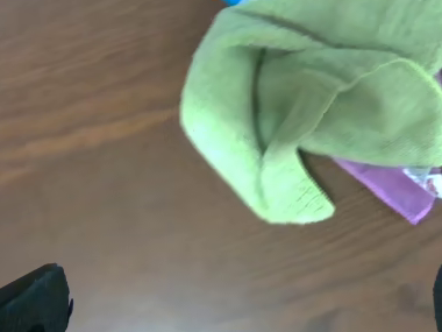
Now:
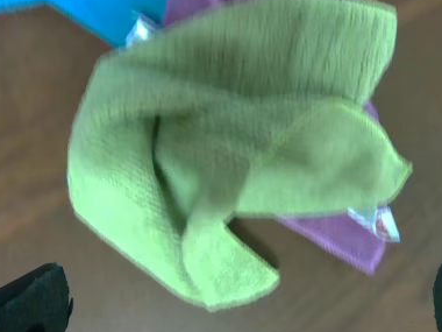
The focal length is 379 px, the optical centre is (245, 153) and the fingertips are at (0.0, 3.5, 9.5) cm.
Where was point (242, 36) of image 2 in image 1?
[341, 0]
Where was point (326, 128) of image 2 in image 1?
[399, 83]
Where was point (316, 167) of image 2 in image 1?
[383, 118]
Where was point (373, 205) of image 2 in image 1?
[427, 167]
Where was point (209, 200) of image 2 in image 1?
[289, 127]
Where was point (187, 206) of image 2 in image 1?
[270, 133]
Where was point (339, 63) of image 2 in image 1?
[419, 34]
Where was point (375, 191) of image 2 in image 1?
[431, 153]
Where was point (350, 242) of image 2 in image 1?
[401, 197]
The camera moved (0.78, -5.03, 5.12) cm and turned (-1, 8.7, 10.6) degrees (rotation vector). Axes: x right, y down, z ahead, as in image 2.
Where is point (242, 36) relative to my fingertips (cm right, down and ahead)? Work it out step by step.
Match in image 1: (341, 0)
Lens distortion: small
With the camera's turn undone = (341, 0) rotated by (1, -8.7, -10.6) degrees = (253, -14)
Parallax in y = -14 - 36 = -50 px
Pixels from centre = -14 - 153 = -167 px
Depth = (focal length × move down - pixels from centre × move ahead) / parallax = (379 × (-5.03) - (-167) × 5.12) / (-50) = (-1906.37 - (-855.04)) / (-50) = -1051.33 / (-50) = 21.0 cm
Right of the camera = (x - centre x) × depth / focal length = (242 - 245) × 21.0 / 379 = -0.2 cm
Down from the camera = (y - centre y) × depth / focal length = (36 - 153) × 21.0 / 379 = -6.5 cm
Offset = (right, down, depth) - fingertips = (-0.2, -6.5, 21.0) - (0.0, 3.5, 9.5) = (-0.2, -10.0, 11.5) cm
Between the fingers? no
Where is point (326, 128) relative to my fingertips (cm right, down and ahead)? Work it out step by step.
Match in image 1: (399, 83)
Lens distortion: small
With the camera's turn undone = (399, 83) rotated by (1, -8.7, -10.6) degrees = (321, 59)
Parallax in y = 59 - 128 = -69 px
Pixels from centre = 59 - 153 = -94 px
Depth = (focal length × move down - pixels from centre × move ahead) / parallax = (379 × (-5.03) - (-94) × 5.12) / (-69) = (-1906.37 - (-481.28)) / (-69) = -1425.09 / (-69) = 20.7 cm
Right of the camera = (x - centre x) × depth / focal length = (326 - 245) × 20.7 / 379 = 4.4 cm
Down from the camera = (y - centre y) × depth / focal length = (128 - 153) × 20.7 / 379 = -1.4 cm
Offset = (right, down, depth) - fingertips = (4.4, -1.4, 20.7) - (0.0, 3.5, 9.5) = (4.4, -4.9, 11.2) cm
Between the fingers? no
